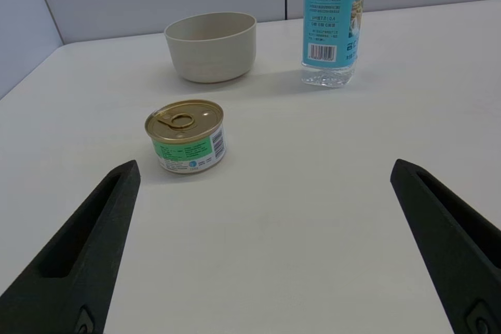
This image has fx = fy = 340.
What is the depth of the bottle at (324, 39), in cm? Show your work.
Physical size ≈ 5.8 cm
Edge pixels: (303, 38), (358, 41)
Size in pixels = sqrt((358 - 303)^2 + (41 - 38)^2) = 55 px
Distance from the camera = focal length * physical size / size in pixels = 340 * 5.8 / 55 = 35.9 cm
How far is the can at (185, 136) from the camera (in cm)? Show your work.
Physical size ≈ 6.0 cm
Edge pixels: (152, 139), (224, 134)
Size in pixels = sqrt((224 - 152)^2 + (139 - 134)^2) = 72 px
Distance from the camera = focal length * physical size / size in pixels = 340 * 6.0 / 72 = 28.3 cm
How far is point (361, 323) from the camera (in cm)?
18.2
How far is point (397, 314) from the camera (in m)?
0.183
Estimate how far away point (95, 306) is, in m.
0.079
